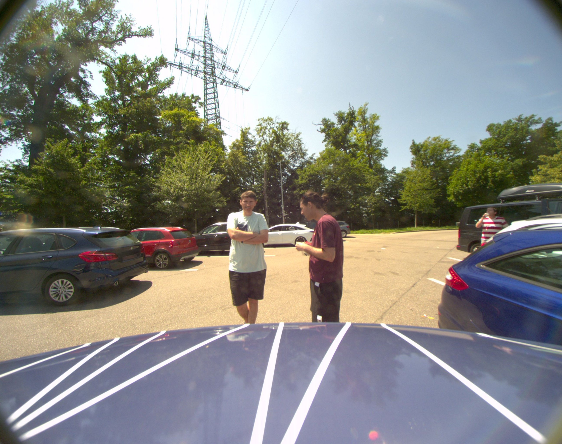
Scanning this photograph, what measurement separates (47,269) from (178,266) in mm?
4268

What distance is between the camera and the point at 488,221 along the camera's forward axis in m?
5.38

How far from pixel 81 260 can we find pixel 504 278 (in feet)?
20.3

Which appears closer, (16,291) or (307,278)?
(307,278)

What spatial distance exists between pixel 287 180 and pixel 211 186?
47.2 feet

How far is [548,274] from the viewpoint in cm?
126

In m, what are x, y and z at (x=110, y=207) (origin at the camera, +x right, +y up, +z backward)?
(-15.83, 1.51, -18.25)

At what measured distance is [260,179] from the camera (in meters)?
29.4

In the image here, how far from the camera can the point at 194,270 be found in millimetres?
7204

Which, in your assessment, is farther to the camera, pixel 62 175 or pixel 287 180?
pixel 287 180

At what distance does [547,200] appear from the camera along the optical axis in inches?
205

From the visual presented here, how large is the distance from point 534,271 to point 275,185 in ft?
95.6

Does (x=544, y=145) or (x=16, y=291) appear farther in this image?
(x=544, y=145)

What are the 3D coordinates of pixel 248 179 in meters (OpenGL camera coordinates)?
(-4.64, 6.23, -27.31)

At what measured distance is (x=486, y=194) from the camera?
23783 millimetres

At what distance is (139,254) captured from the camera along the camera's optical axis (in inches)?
208

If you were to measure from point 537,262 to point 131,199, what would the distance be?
2700 centimetres

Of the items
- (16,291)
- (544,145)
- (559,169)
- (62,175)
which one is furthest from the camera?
(544,145)

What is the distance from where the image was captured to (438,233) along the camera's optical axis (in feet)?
63.8

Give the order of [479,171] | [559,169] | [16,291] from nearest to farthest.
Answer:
1. [16,291]
2. [559,169]
3. [479,171]

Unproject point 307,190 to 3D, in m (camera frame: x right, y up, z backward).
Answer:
(3.35, 4.54, -26.22)

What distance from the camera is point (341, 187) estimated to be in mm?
27338

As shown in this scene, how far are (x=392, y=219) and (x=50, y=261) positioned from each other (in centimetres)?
3914
